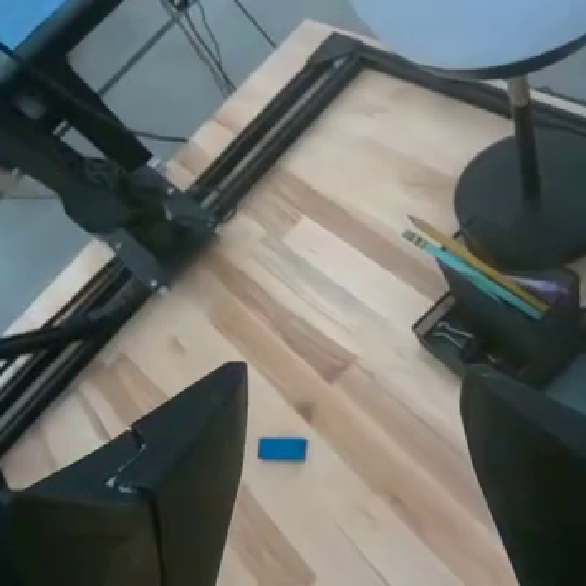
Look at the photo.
sideways move to the organizer at (x=568, y=363)	217 millimetres right
forward gap from fingertips along the gripper's pointing direction to the organizer at (x=568, y=363)	315 millimetres
